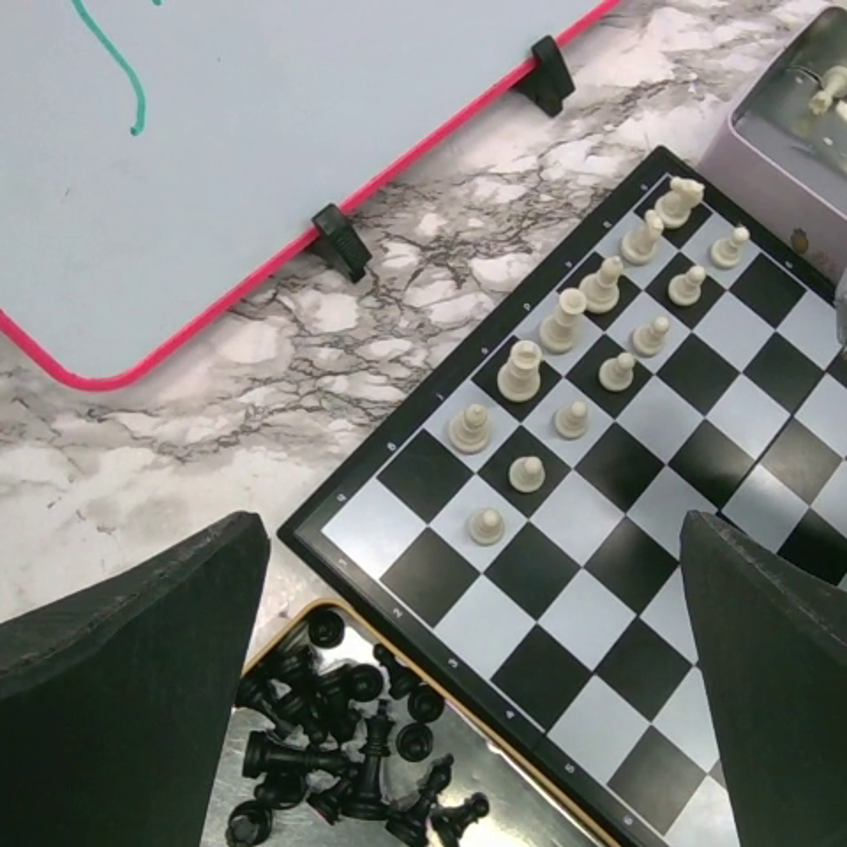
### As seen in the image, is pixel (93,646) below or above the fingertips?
Below

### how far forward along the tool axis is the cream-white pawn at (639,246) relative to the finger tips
9.0 in

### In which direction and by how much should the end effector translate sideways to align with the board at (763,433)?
Right: 5.2 in

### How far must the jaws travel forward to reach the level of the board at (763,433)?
6.1 in

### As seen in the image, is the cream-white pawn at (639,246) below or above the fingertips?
Above

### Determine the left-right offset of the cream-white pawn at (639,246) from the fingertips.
Right: 2.9 in

